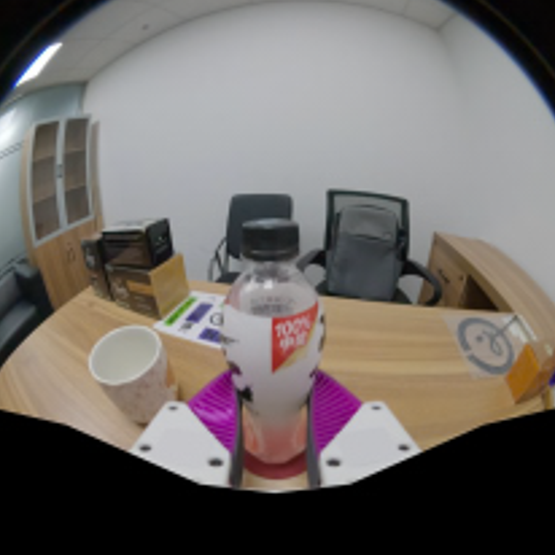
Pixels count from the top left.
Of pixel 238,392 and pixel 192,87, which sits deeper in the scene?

pixel 192,87

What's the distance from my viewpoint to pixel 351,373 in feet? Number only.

1.0

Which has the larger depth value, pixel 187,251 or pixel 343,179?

pixel 187,251

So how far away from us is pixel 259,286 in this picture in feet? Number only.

0.3

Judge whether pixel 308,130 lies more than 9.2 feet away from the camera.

no

